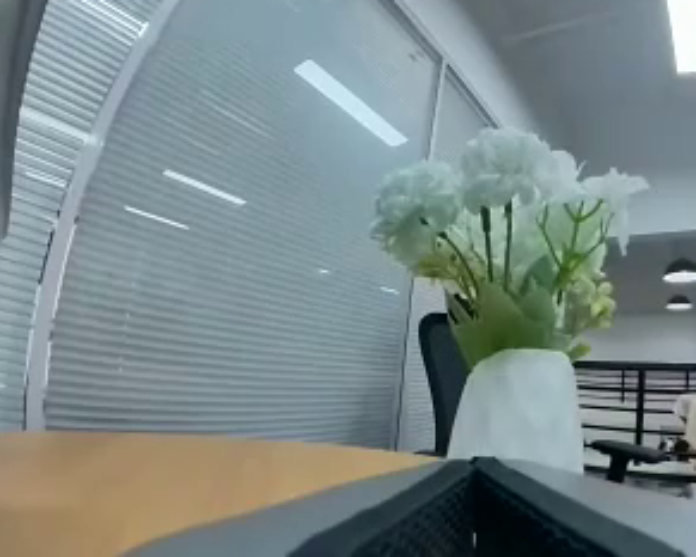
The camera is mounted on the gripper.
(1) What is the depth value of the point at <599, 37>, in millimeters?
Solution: 2024 millimeters
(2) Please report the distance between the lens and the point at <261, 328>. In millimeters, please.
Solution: 972 millimeters
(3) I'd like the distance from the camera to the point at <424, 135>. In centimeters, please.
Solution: 145.7 centimeters
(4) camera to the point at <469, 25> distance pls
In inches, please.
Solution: 71.2 inches
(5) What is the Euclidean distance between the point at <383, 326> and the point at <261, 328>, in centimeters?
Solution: 45.6 centimeters
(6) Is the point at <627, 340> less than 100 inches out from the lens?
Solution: nope
